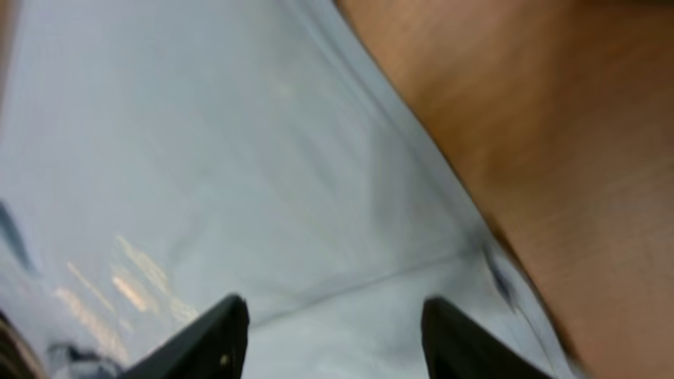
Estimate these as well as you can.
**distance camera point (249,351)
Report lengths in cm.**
28.0 cm.

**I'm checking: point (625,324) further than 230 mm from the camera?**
No.

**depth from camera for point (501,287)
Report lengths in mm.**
158 mm.

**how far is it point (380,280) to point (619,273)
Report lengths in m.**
0.104 m.

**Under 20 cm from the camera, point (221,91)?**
Yes.

